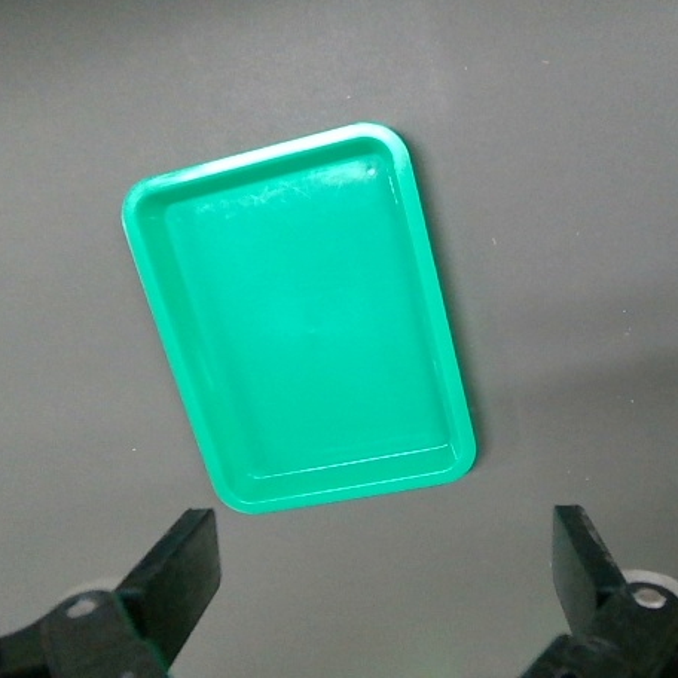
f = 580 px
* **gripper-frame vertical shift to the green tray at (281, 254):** up: 97 mm
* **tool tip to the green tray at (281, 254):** 409 mm
